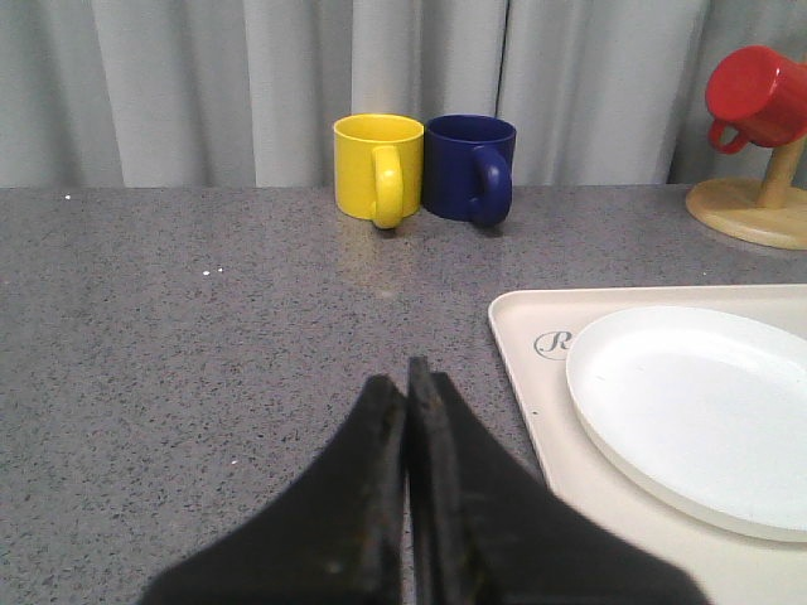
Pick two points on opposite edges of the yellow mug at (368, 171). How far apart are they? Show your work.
True size ≈ 8.3 cm
Endpoints: (336, 171), (421, 171)
Size in the image = 421 - 336 = 85 px
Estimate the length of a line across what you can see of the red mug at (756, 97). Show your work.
True size ≈ 8.3 cm
Endpoints: (756, 46), (756, 144)
Size in the image = 144 - 46 = 98 px
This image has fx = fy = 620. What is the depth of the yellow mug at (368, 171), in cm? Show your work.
Depth = focal length · true size / size in the image = 620 · 8.3 / 85 = 60.5 cm
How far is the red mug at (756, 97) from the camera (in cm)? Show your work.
Depth = focal length · true size / size in the image = 620 · 8.3 / 98 = 52.5 cm
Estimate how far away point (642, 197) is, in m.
0.668
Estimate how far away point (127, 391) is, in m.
0.382
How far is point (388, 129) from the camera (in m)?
0.626
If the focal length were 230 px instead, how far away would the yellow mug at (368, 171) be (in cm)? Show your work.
Depth = focal length · true size / size in the image = 230 · 8.3 / 85 = 22.5 cm
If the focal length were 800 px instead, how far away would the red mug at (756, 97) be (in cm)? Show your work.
Depth = focal length · true size / size in the image = 800 · 8.3 / 98 = 67.8 cm
